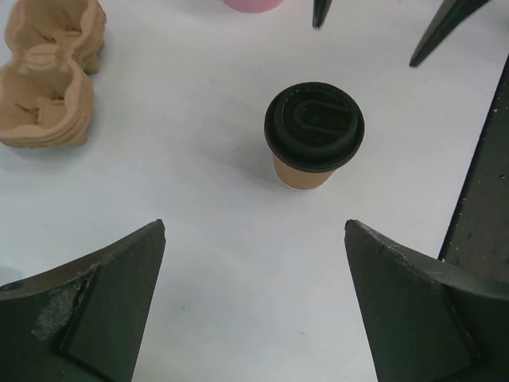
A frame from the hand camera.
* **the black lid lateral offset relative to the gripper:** right 51 mm
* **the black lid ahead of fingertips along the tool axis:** 137 mm
